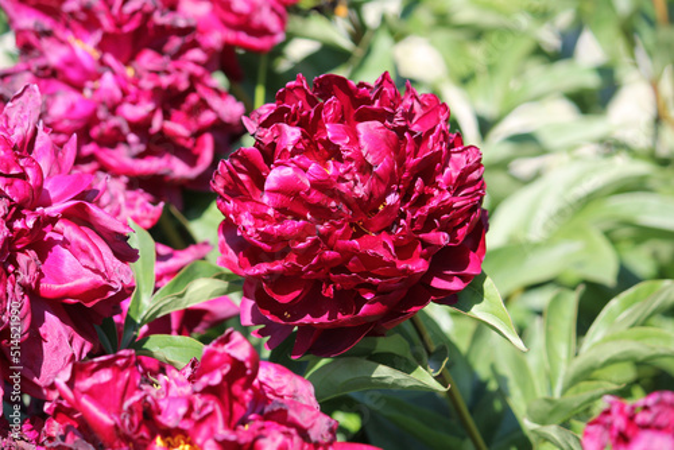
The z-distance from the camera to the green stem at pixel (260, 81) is 28in.
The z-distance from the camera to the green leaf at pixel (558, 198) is 29in.
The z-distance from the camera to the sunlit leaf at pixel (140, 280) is 21in.
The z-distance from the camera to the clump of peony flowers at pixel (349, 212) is 19in.
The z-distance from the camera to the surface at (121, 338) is 21in.
